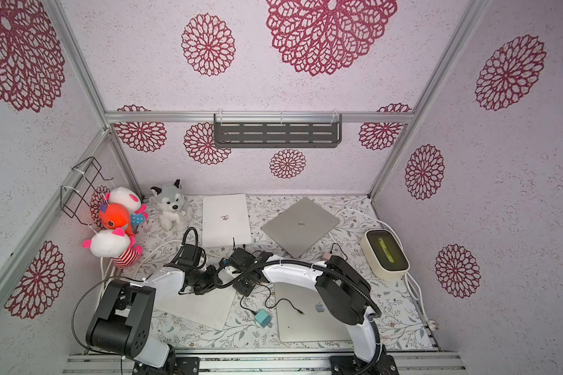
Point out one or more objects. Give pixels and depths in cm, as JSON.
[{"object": "white pink plush top", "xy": [124, 196], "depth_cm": 95.2}, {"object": "aluminium front rail", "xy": [219, 370], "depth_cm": 76.9}]
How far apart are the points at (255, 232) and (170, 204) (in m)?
0.38
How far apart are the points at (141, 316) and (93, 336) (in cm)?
9.1
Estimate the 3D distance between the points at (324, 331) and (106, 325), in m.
0.66
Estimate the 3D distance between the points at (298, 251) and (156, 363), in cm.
64.6
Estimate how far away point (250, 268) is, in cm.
69.0
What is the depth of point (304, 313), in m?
0.85
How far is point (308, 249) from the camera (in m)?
1.03
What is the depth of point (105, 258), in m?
0.88
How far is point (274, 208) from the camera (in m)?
1.19
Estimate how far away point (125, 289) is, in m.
0.50
